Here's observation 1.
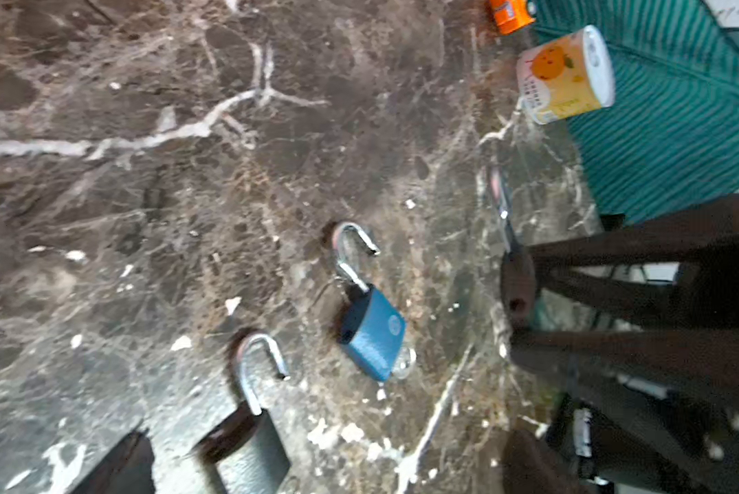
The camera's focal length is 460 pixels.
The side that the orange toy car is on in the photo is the right.
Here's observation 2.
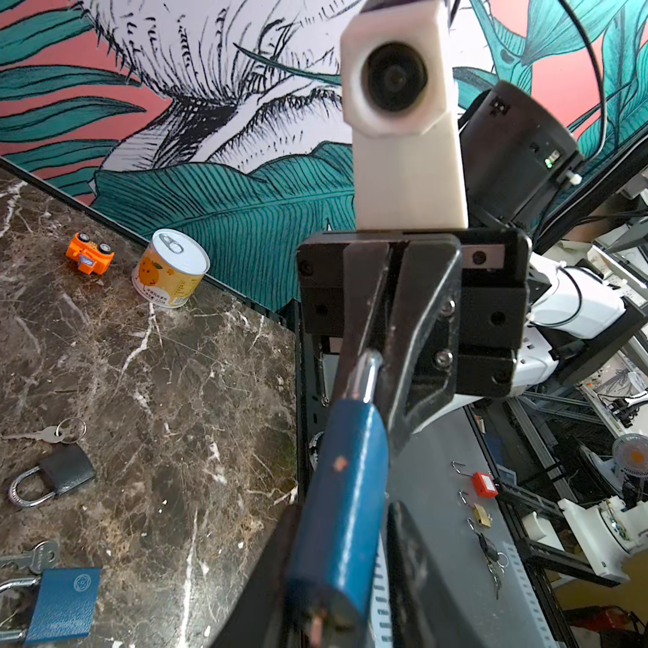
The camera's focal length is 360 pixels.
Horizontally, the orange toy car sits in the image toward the left.
